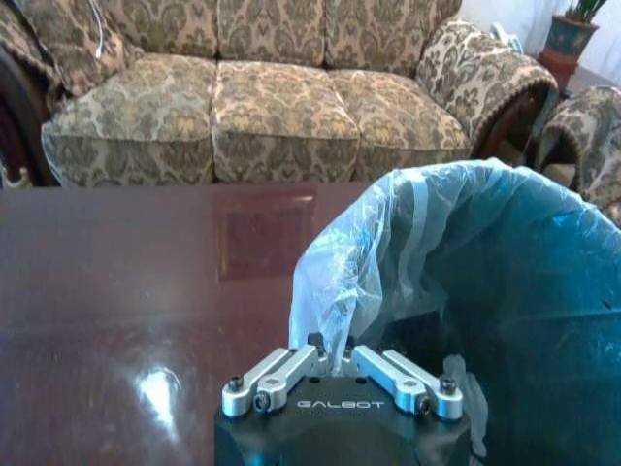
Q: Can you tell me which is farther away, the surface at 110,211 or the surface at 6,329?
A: surface at 110,211
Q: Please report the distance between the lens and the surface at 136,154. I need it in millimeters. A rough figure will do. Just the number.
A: 1054
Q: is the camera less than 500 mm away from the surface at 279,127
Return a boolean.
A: false
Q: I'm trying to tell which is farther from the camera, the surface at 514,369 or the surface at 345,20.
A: surface at 345,20
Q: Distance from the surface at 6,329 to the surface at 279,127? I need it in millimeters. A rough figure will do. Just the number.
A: 837
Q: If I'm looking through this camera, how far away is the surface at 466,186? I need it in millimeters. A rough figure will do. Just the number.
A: 252
